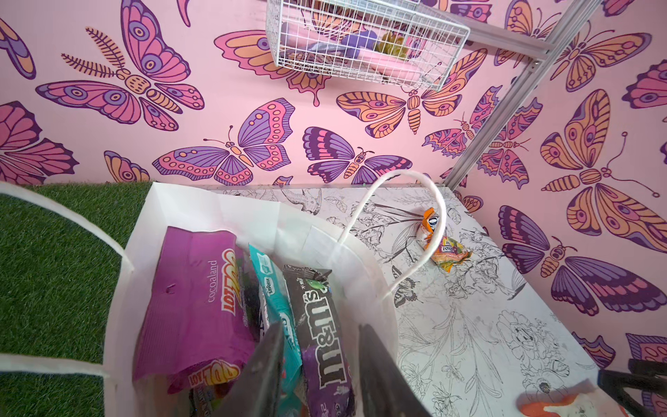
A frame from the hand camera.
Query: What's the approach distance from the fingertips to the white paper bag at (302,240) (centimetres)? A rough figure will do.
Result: About 14 centimetres.
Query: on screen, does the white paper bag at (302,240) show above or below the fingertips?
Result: The white paper bag at (302,240) appears above the fingertips in the camera image.
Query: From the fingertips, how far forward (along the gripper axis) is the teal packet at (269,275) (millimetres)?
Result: Close to 122 millimetres.
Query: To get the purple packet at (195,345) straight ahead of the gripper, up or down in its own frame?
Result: The gripper should go down.
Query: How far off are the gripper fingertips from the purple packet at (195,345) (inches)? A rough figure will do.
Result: 5 inches.
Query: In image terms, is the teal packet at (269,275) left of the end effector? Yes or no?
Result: yes
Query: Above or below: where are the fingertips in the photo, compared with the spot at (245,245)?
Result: The fingertips appear below the spot at (245,245) in the photo.
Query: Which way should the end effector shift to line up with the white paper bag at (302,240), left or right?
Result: Left, I think.
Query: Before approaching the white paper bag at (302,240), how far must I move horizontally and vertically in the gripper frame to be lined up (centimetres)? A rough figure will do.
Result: You'd move 2 centimetres left and 6 centimetres down.
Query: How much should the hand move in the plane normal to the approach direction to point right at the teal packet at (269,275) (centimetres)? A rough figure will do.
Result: It's 5 centimetres left and 8 centimetres down.
